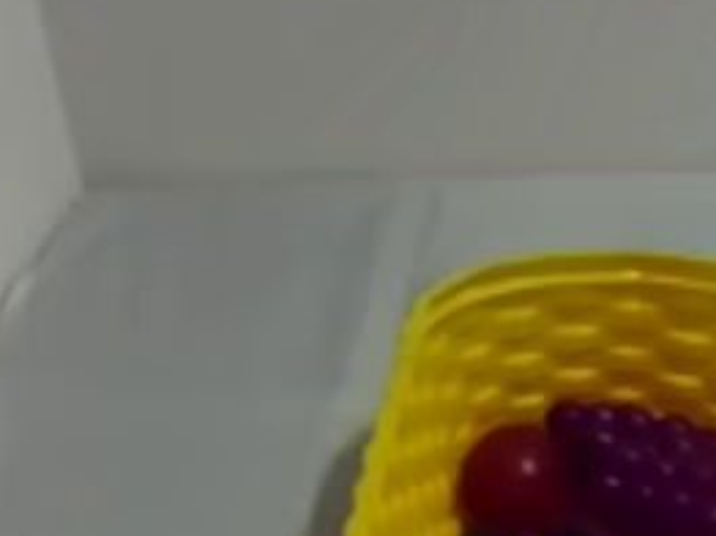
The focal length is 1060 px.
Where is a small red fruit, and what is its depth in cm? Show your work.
Pixel: (509, 466)
Edges: (460, 479), (561, 479)
Apparent size = 561 - 460 = 101 px
Actual size ≈ 4.4 cm
Depth = focal length · actual size / apparent size = 1060 · 4.4 / 101 = 46.2 cm
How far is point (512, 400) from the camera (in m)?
0.48
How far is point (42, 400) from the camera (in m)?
0.58
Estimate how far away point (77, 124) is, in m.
0.75
